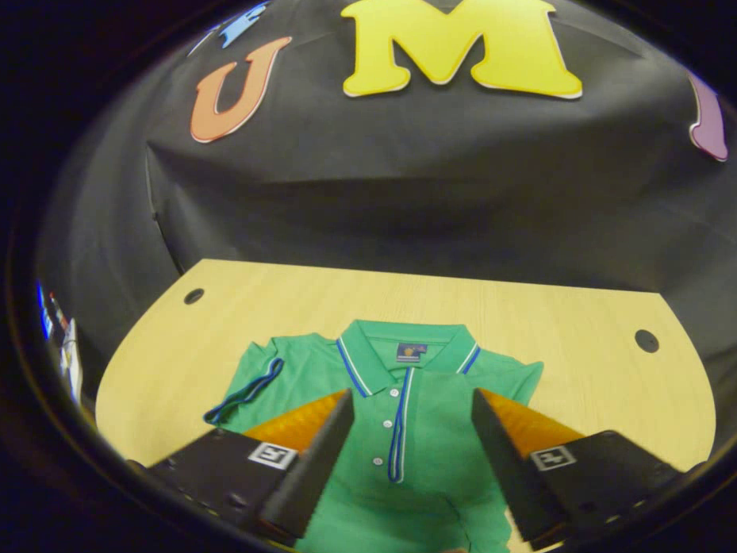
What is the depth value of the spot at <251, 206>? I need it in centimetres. 52.8
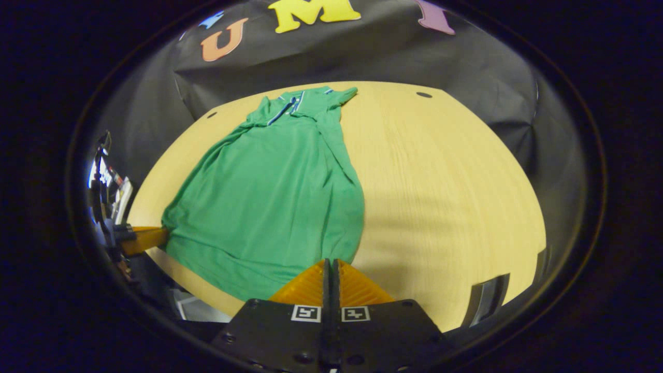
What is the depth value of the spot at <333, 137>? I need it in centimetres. 25.3
